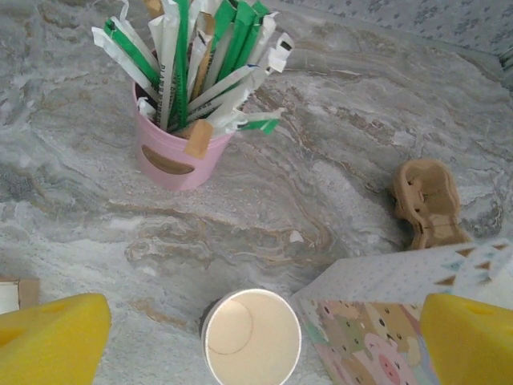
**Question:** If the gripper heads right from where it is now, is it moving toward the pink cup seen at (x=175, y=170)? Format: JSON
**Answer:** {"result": false}

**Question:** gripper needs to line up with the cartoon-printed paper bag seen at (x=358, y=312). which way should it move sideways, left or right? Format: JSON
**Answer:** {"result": "right"}

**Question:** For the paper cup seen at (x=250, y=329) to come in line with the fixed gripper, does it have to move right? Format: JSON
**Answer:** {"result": true}

